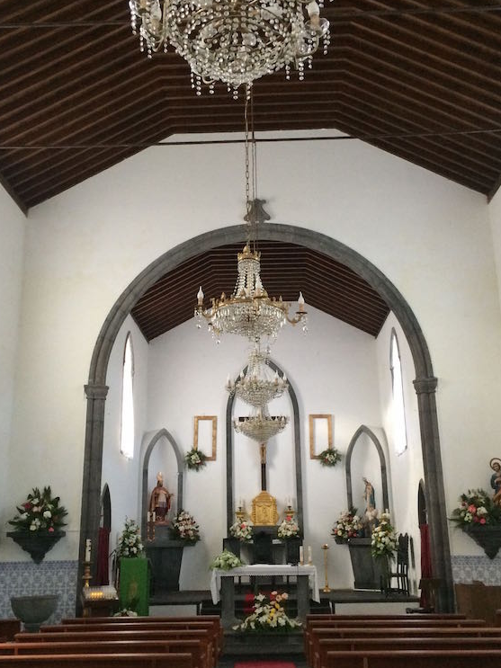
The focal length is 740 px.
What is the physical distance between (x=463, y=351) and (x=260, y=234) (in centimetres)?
382

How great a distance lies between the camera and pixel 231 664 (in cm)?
999

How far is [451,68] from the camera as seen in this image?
32.0 ft

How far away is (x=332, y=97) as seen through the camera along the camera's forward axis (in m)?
11.6

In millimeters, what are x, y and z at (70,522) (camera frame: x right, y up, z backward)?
(-2712, -2846, -11204)

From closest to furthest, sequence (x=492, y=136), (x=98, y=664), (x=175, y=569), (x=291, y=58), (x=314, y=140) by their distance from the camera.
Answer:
(x=98, y=664)
(x=291, y=58)
(x=492, y=136)
(x=314, y=140)
(x=175, y=569)

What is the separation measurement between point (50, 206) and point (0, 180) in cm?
145

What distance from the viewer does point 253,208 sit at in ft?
41.0

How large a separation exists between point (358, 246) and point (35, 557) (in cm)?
702

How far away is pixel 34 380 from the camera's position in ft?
38.9

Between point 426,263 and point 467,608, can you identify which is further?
point 426,263

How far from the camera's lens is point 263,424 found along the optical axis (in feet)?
49.3

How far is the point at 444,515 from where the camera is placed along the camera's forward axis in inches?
437

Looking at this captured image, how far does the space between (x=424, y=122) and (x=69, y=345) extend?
6530mm

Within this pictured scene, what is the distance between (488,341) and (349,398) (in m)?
6.61

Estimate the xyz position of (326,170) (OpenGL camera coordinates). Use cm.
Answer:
(131, 280, -1272)

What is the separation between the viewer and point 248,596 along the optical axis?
46.1 ft

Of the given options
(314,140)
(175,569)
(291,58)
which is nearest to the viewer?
(291,58)

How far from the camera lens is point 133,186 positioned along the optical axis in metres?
12.7

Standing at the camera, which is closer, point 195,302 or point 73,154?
point 73,154

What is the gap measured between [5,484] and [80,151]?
17.5 ft

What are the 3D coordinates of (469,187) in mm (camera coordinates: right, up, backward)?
(3652, 2441, -12429)

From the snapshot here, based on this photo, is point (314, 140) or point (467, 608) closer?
point (467, 608)
